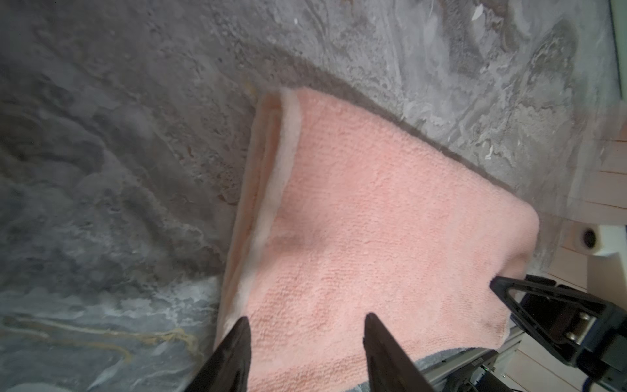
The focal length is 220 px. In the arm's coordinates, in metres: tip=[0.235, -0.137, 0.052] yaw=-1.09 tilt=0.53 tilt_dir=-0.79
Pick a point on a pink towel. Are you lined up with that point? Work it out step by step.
Pink towel: pixel (371, 226)
Going straight down, the gripper lands at: (282, 293)
Offset right in the picture ≈ 0.059 m
Offset up in the picture ≈ 0.022 m
Picture right, in the arm's axes = (cos(yaw), sin(yaw)) = (cos(-1.09), sin(-1.09)) = (0.462, -0.887)
Picture up, in the arm's axes = (-sin(yaw), cos(yaw)) = (0.887, 0.462)
Move = offset right * picture right + offset up * picture up = 0.059 * (0.462, -0.887) + 0.022 * (0.887, 0.462) = (0.047, -0.042) m
Target = tip + move = (0.235, -0.137) + (0.047, -0.042) = (0.282, -0.179) m
Length of the move = sqrt(0.047^2 + (-0.042)^2) = 0.063 m
Lined up (within 0.02 m)? 0.063 >= 0.02, so no
